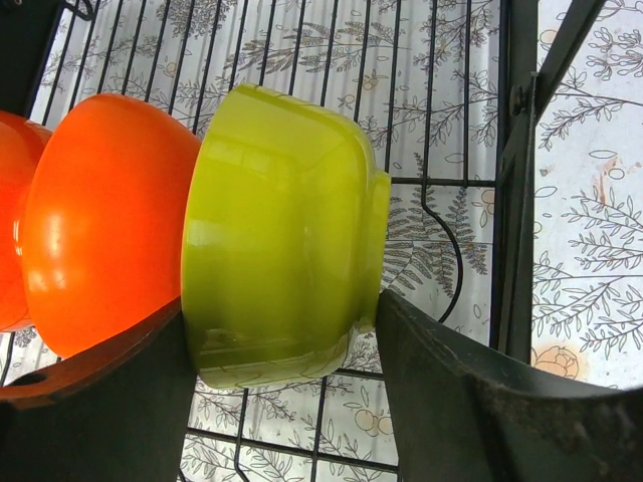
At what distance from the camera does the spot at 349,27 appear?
26.2 cm.
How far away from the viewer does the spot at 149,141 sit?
14.3 cm.
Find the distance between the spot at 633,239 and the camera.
20.5 cm.
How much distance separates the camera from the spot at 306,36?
26.7 cm.
